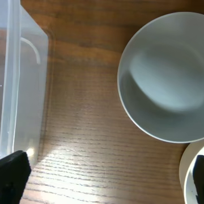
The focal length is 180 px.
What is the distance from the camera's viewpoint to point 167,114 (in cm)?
21.4

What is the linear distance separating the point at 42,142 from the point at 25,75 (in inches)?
3.25

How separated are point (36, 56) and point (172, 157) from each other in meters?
0.201

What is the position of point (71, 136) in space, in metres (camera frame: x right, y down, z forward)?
(-0.036, 0.042, 0.224)

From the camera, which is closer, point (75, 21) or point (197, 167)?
point (197, 167)

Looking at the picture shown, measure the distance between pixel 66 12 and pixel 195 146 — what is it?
20.8 cm

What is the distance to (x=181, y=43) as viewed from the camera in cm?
20.8

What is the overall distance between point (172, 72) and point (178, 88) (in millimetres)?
20

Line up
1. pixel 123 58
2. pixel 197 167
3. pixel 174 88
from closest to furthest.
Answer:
pixel 197 167, pixel 123 58, pixel 174 88

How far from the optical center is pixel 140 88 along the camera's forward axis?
21.4cm

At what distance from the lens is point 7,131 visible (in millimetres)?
210

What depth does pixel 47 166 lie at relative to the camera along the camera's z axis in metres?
0.228

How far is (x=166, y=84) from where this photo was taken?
0.695ft

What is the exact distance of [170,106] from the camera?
213 millimetres

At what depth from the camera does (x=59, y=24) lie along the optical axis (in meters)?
0.213

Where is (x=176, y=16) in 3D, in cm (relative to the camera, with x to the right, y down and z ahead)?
(6.6, -7.6, 16.0)

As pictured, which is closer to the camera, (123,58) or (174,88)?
(123,58)

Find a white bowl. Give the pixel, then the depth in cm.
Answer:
[182, 76], 21.1 cm
